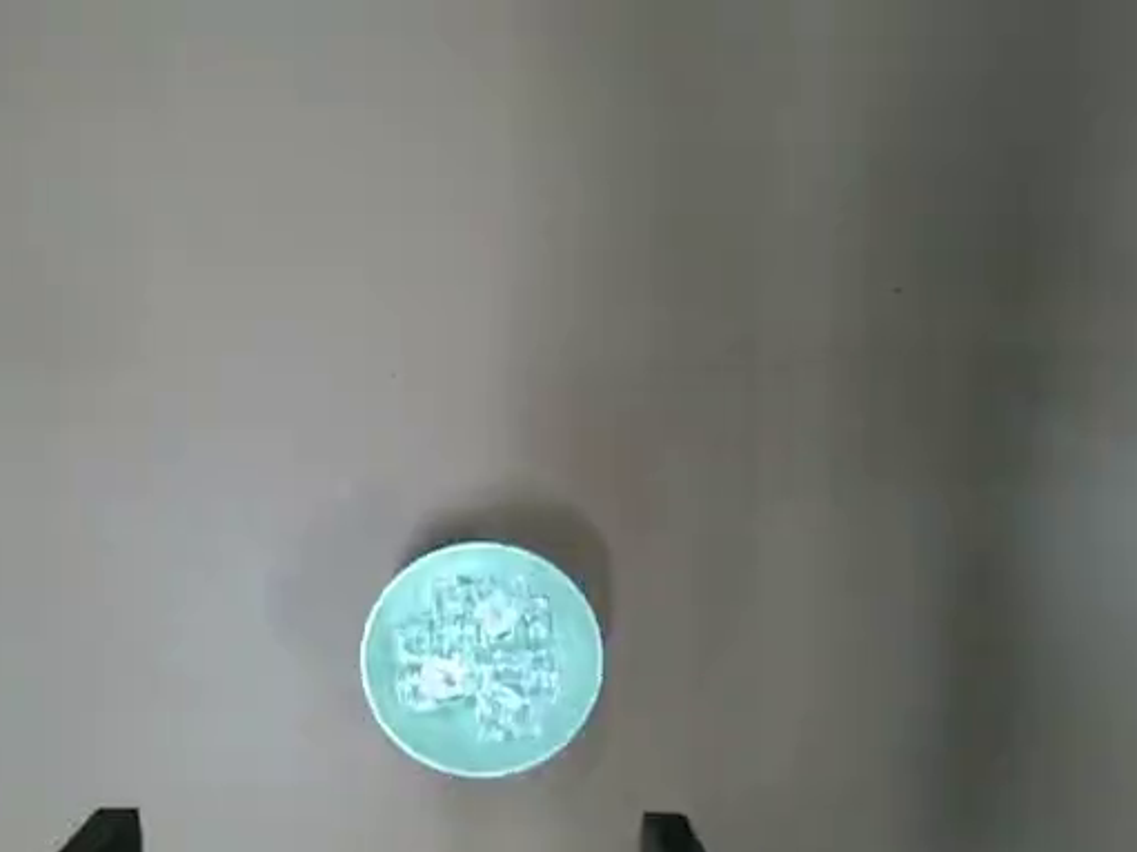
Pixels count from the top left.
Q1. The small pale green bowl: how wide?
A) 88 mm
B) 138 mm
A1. B

